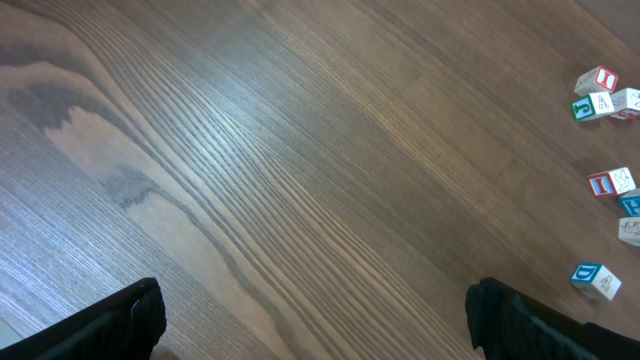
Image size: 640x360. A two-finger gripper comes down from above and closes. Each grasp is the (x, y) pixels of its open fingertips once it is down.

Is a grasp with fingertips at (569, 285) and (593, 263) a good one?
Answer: Yes

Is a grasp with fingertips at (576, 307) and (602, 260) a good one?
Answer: Yes

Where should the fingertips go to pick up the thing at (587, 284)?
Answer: [[574, 303], [603, 262]]

